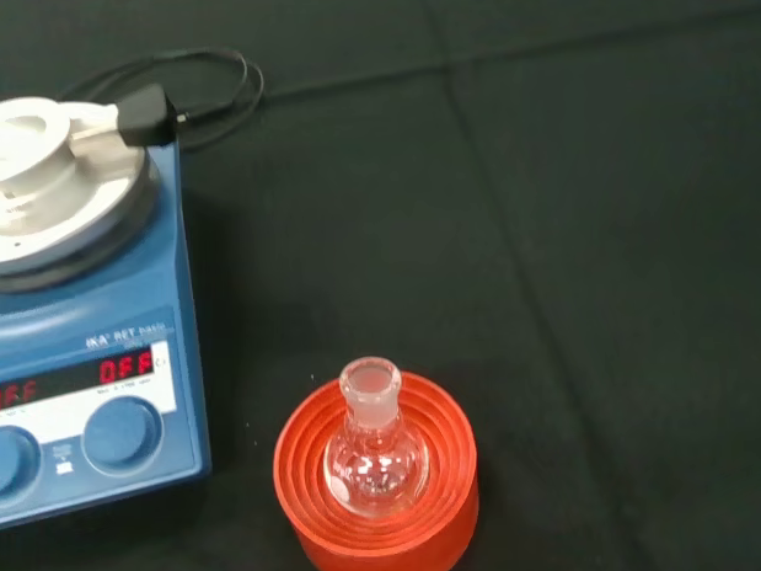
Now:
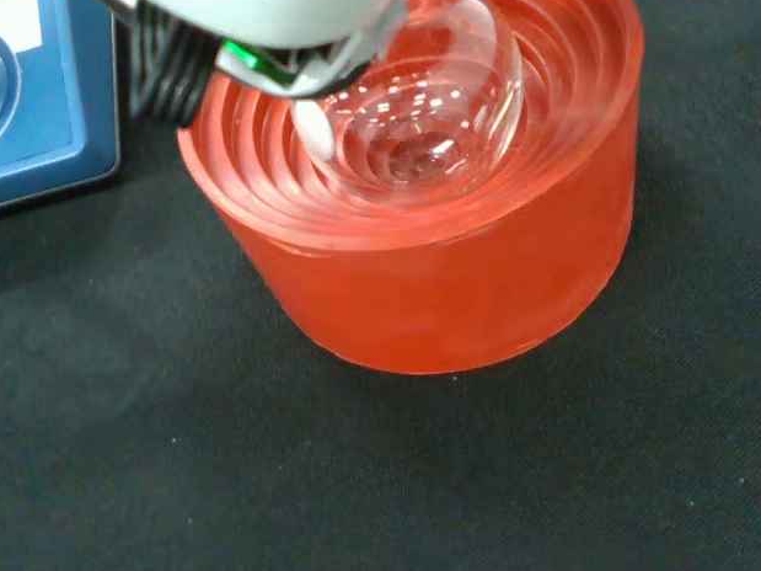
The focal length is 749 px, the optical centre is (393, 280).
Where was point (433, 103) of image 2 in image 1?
[390, 470]
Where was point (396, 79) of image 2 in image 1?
[373, 460]
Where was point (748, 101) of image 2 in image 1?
[532, 445]
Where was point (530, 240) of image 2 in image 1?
[433, 545]
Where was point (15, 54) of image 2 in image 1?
[160, 414]
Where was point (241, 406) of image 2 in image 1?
out of view
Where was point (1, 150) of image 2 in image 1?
[154, 469]
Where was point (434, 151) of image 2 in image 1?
[389, 488]
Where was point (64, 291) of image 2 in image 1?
[184, 545]
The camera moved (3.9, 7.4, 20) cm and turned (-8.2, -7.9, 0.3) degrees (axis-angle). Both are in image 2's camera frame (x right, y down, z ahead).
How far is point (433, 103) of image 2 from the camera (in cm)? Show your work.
In image 1: (390, 470)
Lens distortion: small
With the camera's turn undone = (390, 470) rotated by (8.2, 7.9, -0.3) degrees = (494, 360)
Parallax in y = 360 − 103 = 257 px
Pixels from centre = 360 − 280 = 80 px
Depth = (focal length × move down − pixels from centre × move ahead) / parallax = (749 × 7.4 − 80 × 20) / 257 = (5542.6 − 1600) / 257 = 3942.6 / 257 = 15.3 cm
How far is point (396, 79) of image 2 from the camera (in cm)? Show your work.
In image 1: (373, 460)
Lens distortion: small
With the camera's turn undone = (373, 460) rotated by (8.2, 7.9, -0.3) degrees = (477, 350)
Parallax in y = 350 − 79 = 271 px
Pixels from centre = 350 − 280 = 70 px
Depth = (focal length × move down − pixels from centre × move ahead) / parallax = (749 × 7.4 − 70 × 20) / 271 = (5542.6 − 1400) / 271 = 4142.6 / 271 = 15.3 cm
